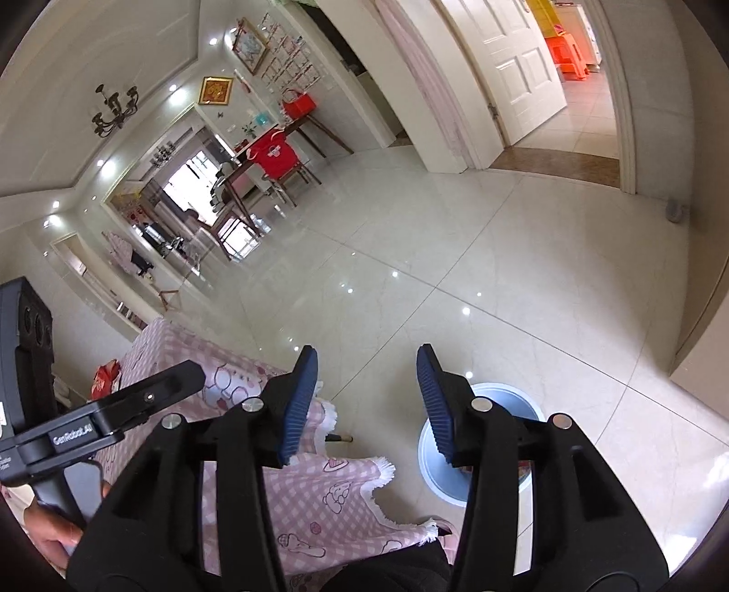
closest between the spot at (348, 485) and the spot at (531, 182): spot at (348, 485)
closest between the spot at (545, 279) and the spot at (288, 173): spot at (545, 279)
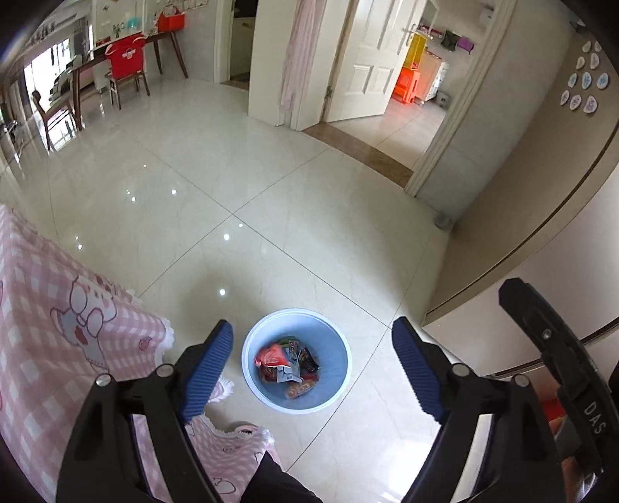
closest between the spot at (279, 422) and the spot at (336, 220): spot at (279, 422)
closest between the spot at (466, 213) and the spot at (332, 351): spot at (332, 351)
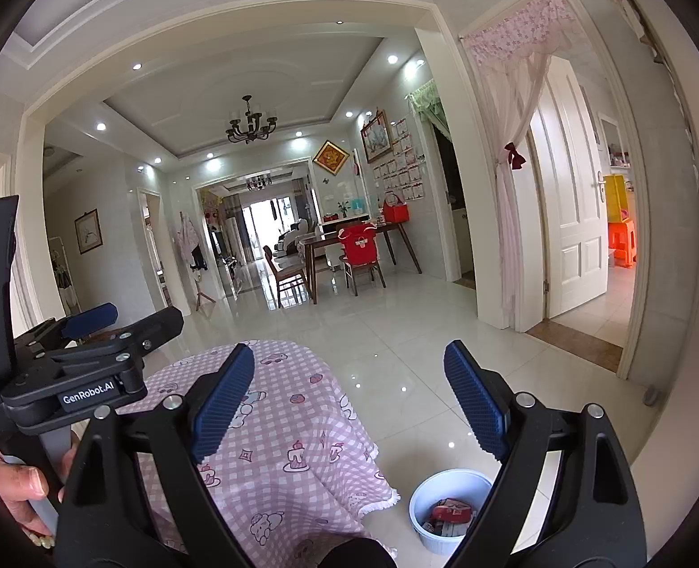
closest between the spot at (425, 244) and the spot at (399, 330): spot at (399, 330)
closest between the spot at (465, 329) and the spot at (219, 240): spot at (465, 329)
